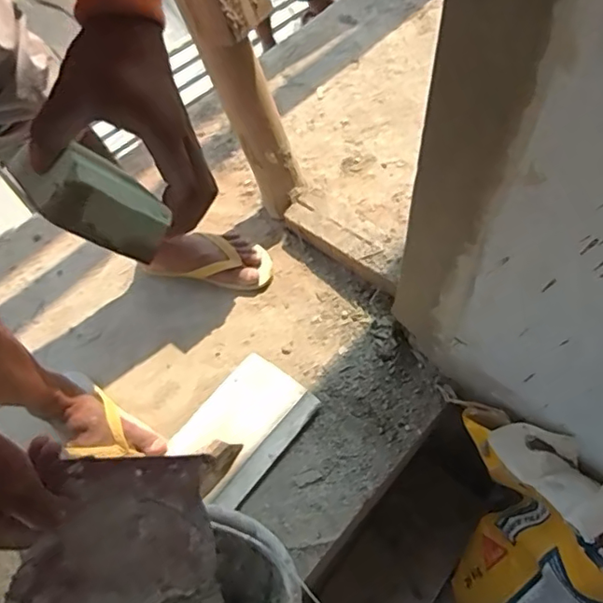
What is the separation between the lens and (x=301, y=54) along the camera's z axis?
55.75 inches

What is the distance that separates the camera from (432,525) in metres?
1.09

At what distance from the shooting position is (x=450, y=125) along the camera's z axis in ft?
1.71

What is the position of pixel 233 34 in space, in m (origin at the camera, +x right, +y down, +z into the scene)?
(-0.090, -0.366, 0.797)

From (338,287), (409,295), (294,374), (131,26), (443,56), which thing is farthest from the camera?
(338,287)

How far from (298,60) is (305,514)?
1.07 metres

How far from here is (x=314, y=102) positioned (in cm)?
127.9

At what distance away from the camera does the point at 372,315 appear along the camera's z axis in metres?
0.98

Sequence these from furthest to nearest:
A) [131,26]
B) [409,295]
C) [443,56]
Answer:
1. [409,295]
2. [443,56]
3. [131,26]

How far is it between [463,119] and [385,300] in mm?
512

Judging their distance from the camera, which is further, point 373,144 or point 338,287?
point 373,144

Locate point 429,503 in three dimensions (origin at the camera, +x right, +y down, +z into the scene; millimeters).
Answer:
(270, 424, 1102)

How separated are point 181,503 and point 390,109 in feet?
3.38

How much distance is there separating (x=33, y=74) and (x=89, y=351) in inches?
19.06

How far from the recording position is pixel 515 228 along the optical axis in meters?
0.55

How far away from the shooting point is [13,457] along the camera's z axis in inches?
15.28

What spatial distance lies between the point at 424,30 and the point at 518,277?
101.5cm

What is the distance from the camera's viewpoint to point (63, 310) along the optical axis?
1.04m

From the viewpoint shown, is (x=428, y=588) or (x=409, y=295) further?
(x=428, y=588)

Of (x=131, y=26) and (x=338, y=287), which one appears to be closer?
(x=131, y=26)

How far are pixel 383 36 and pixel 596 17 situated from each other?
1.11 m

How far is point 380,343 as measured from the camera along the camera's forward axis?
0.95m

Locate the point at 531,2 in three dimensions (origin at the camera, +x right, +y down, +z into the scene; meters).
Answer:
(0.164, -0.212, 0.395)
